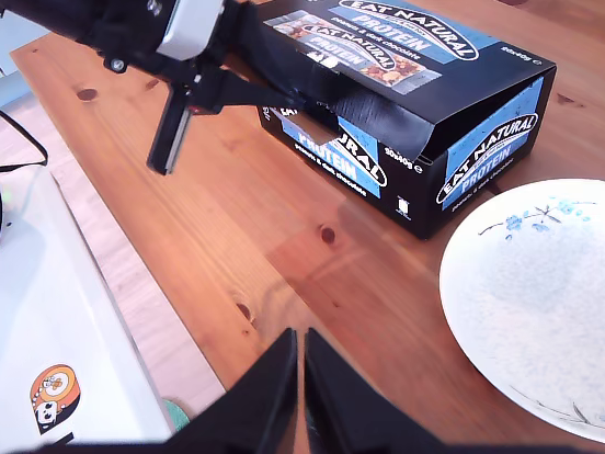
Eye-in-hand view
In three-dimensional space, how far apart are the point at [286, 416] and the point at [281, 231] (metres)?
Approx. 0.34 m
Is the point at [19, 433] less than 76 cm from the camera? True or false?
True
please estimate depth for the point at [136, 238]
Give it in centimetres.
Approx. 46 cm
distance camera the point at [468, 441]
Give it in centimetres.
Approx. 31 cm
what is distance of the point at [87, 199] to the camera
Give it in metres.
Approx. 0.51 m
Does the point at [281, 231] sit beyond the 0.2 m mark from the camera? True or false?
True
